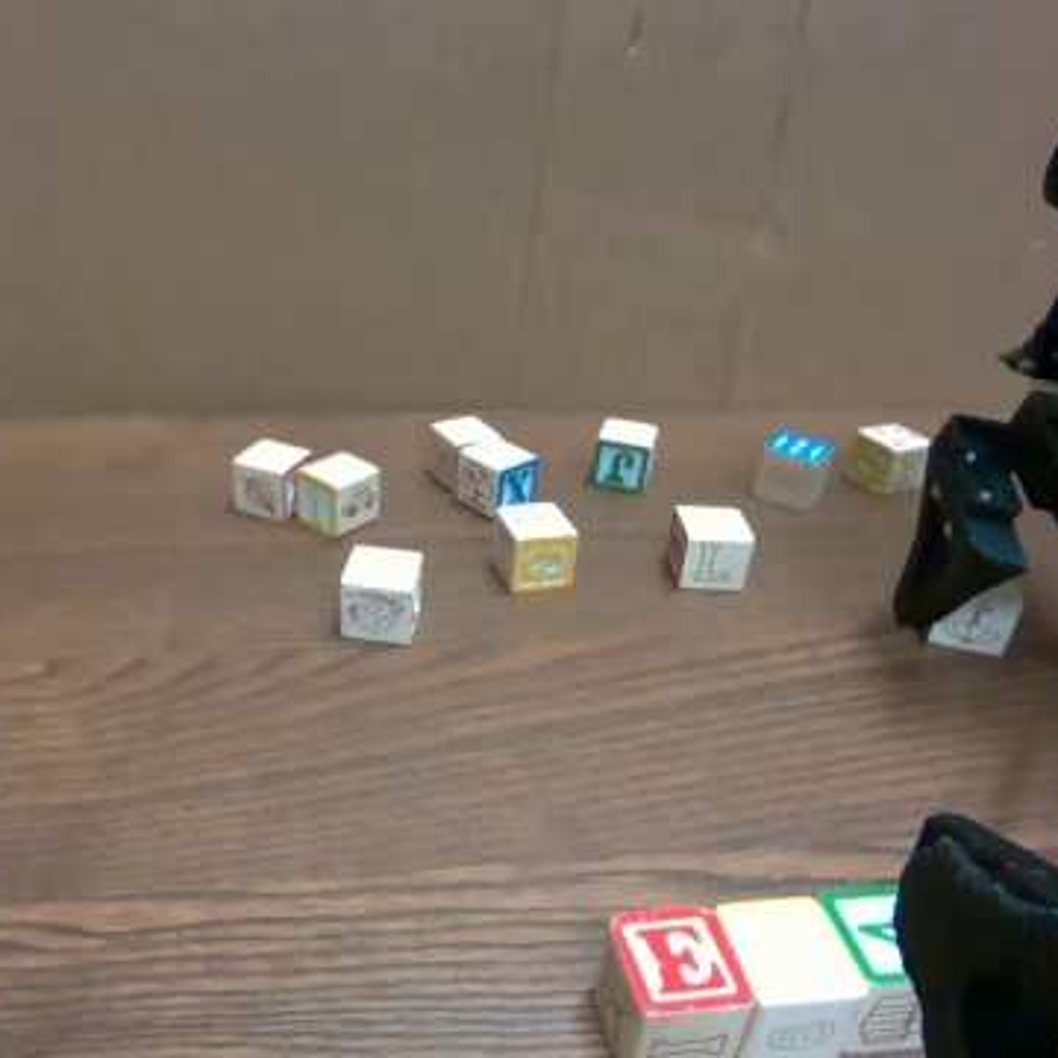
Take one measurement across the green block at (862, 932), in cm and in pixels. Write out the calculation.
Physical size ≈ 2.5 cm
Edges: (858, 890), (868, 981)
Size in pixels = √((868 - 858)² + (981 - 890)²) = 92 px
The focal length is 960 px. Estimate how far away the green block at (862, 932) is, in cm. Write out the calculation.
Depth = focal length × physical size / size in pixels = 960 × 2.5 / 92 = 26.1 cm
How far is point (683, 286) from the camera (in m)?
0.606
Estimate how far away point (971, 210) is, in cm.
59.9
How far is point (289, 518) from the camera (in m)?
0.497
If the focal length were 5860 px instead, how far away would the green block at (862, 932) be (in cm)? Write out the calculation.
Depth = focal length × physical size / size in pixels = 5860 × 2.5 / 92 = 159.2 cm
